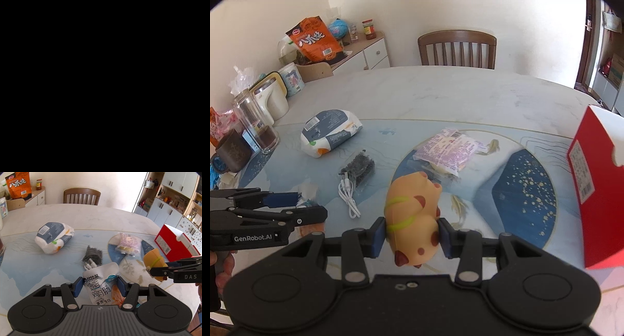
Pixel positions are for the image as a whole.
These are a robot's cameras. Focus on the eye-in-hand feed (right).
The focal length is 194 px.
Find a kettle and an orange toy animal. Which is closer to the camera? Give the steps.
Kettle: pixel (271, 101), depth ~ 45.7 cm
Orange toy animal: pixel (413, 209), depth ~ 13.2 cm
Compare the depths: 13.2 < 45.7
Answer: orange toy animal
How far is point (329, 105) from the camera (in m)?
0.487
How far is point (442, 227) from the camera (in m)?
0.124
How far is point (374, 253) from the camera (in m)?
0.098
